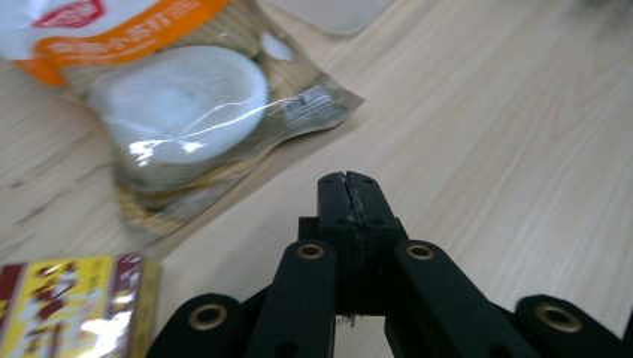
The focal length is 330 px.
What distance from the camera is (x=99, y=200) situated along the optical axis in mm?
182

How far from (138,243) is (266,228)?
68 mm

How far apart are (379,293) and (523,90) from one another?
220 millimetres

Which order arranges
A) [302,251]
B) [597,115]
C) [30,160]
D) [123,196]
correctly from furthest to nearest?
[597,115] → [30,160] → [123,196] → [302,251]

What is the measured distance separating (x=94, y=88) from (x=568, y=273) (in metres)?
0.27

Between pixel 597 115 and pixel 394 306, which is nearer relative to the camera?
pixel 394 306

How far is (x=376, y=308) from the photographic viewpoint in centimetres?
8.0

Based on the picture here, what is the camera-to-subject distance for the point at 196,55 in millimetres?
201

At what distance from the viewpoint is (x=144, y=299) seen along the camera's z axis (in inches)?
5.56

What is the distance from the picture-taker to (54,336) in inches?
4.82

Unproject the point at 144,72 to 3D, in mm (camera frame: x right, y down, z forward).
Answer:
(-100, -62, 186)

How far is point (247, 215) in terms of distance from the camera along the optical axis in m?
0.18

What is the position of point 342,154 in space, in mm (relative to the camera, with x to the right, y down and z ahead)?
(16, -15, 201)

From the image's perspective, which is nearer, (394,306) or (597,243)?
(394,306)

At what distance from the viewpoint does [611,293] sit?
0.542 feet

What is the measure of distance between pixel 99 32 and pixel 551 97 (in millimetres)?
309

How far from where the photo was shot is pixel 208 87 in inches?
7.28

